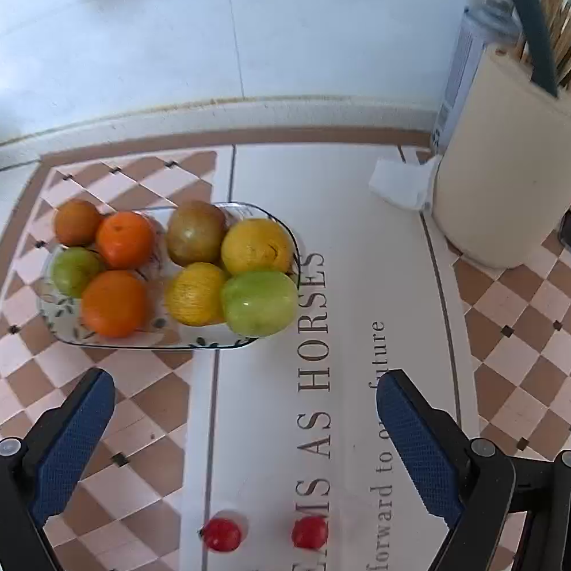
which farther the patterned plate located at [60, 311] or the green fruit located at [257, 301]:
the patterned plate
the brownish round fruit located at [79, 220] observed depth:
13in
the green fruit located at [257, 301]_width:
2in
